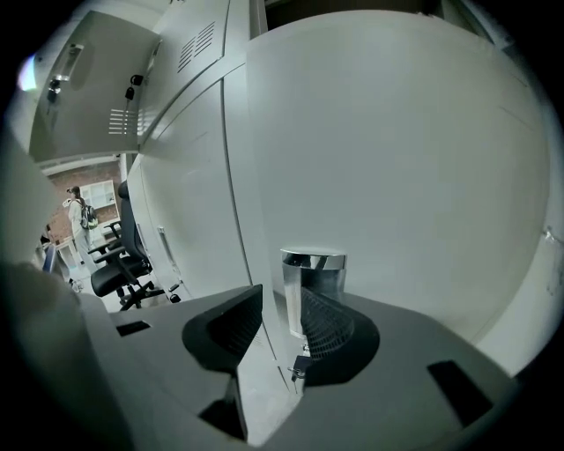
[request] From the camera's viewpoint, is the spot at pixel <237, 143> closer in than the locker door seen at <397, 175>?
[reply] No
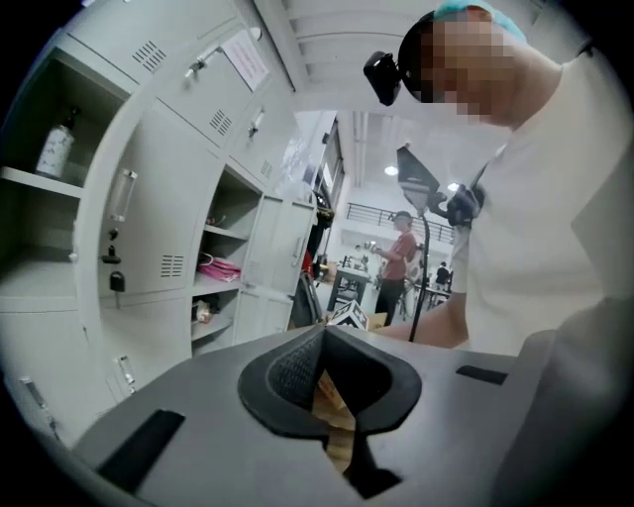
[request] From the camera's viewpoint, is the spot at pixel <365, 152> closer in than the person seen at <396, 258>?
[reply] No
